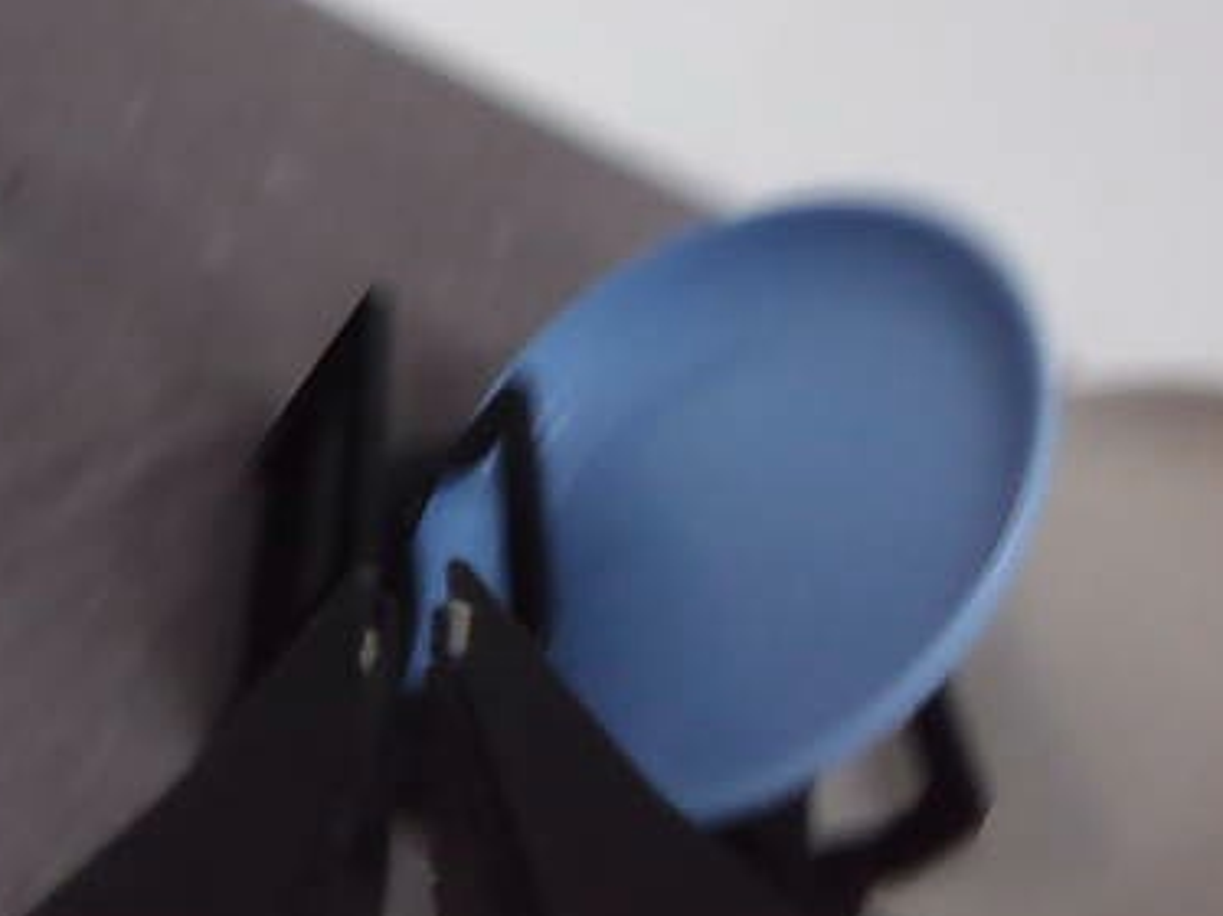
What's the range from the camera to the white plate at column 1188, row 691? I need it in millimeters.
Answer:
447 millimeters
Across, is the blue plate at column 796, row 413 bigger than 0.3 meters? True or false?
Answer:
false
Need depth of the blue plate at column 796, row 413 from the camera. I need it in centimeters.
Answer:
42.6 centimeters
